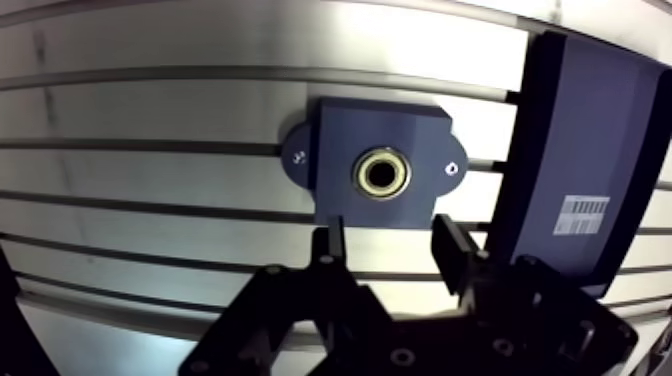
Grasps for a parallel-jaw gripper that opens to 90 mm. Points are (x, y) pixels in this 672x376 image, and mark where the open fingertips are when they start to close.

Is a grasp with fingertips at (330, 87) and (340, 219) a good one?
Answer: Yes

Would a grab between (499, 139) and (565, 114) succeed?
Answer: Yes

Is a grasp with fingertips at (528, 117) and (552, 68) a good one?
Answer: No

